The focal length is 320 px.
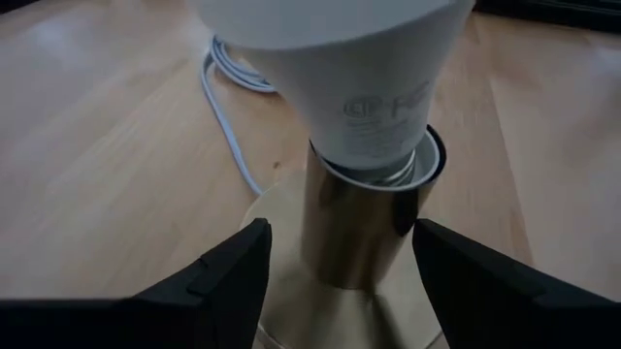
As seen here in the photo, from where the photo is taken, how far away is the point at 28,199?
162 mm

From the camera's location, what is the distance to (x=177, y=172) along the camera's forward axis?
18.3 centimetres

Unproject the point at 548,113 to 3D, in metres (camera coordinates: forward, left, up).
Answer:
(0.255, -0.194, 0.052)

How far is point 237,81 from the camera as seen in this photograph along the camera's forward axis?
0.814 ft

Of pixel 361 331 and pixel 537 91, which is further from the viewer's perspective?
pixel 537 91

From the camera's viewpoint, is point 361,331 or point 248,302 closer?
point 248,302

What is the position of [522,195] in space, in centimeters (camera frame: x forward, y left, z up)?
(18.9, -12.7, -1.1)

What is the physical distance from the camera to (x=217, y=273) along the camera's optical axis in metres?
0.066

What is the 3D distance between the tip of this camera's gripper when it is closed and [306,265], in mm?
33

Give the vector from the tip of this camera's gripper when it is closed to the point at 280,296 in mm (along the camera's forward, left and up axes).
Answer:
(20, 23, -30)

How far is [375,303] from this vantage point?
130 mm

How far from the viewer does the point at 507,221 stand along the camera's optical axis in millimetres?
175

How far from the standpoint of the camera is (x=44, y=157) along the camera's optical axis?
0.600ft

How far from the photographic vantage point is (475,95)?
267 millimetres

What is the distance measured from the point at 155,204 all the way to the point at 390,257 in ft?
0.407

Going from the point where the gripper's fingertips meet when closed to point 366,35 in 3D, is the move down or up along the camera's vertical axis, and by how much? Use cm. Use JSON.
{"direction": "up", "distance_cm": 3.9}

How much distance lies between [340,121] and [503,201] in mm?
165

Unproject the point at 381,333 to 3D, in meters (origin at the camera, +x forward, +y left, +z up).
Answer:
(0.123, -0.027, -0.062)

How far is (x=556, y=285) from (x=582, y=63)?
1.249ft

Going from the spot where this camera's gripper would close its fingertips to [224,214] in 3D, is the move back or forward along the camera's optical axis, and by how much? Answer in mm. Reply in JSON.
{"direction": "forward", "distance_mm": 55}

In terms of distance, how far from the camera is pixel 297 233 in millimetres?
150

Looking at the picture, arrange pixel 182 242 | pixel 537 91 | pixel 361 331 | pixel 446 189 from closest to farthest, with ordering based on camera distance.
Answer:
pixel 361 331 → pixel 182 242 → pixel 446 189 → pixel 537 91

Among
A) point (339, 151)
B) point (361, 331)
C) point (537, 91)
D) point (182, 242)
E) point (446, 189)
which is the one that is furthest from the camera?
point (537, 91)

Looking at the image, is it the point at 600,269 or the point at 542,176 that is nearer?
the point at 600,269

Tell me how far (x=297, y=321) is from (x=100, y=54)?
28.4 centimetres

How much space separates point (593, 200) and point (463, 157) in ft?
0.258

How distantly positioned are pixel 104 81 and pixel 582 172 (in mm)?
351
